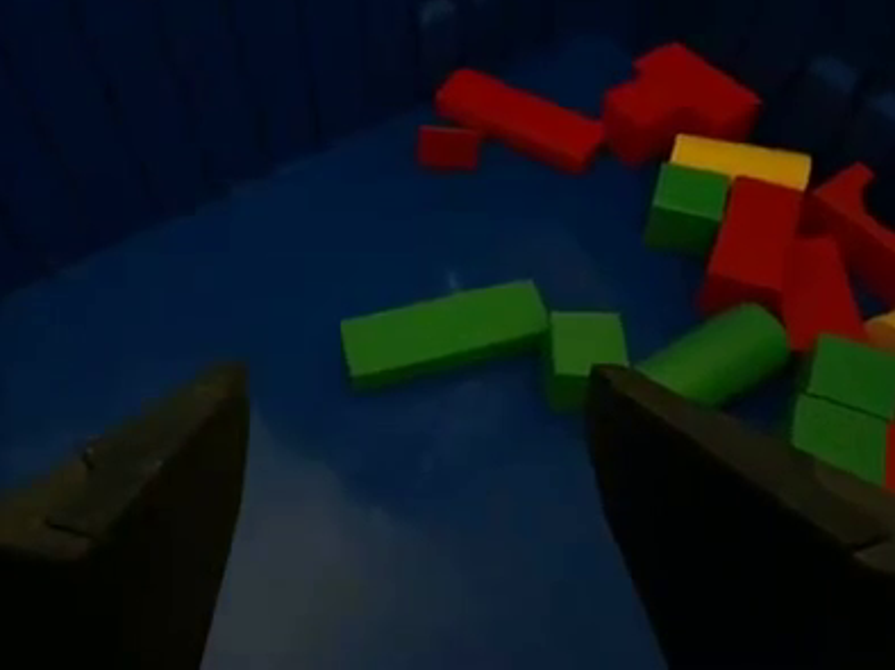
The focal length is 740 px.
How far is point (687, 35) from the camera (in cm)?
39.5
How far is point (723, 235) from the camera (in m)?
0.32
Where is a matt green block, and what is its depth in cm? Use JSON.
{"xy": [691, 191], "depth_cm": 33.9}
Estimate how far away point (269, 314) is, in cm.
35.0
